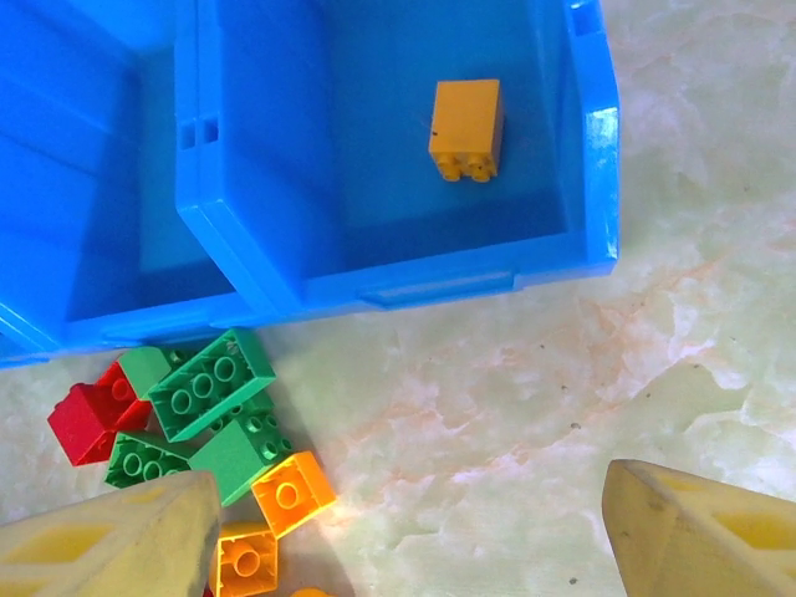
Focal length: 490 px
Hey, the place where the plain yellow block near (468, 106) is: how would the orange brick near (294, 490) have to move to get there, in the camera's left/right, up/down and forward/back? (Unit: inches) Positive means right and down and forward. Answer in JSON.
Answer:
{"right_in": 3.6, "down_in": -7.8, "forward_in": -0.6}
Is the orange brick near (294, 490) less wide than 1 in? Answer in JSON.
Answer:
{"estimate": false}
